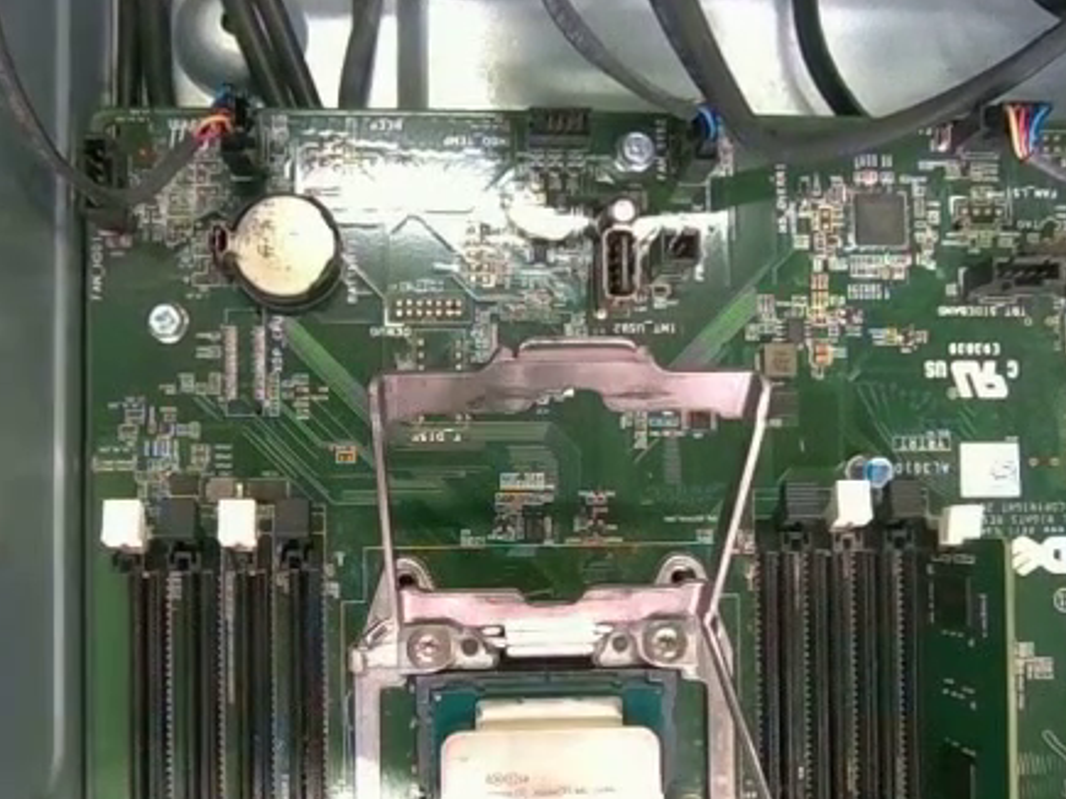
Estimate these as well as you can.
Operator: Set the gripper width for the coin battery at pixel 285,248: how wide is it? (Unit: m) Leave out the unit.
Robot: 0.025
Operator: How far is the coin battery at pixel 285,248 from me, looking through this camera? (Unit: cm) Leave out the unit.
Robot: 19.0
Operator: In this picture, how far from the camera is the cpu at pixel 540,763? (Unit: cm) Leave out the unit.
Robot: 18.8
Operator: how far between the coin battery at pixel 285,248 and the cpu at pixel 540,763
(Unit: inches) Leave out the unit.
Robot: 4.4
